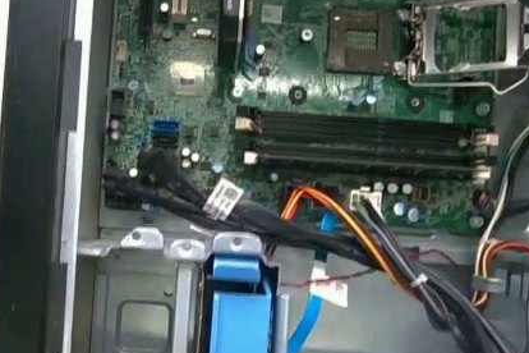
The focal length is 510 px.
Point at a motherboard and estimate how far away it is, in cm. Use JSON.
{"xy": [280, 59], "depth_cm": 32.3}
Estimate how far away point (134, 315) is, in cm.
33.8
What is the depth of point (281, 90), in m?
0.323
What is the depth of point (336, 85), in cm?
32.2
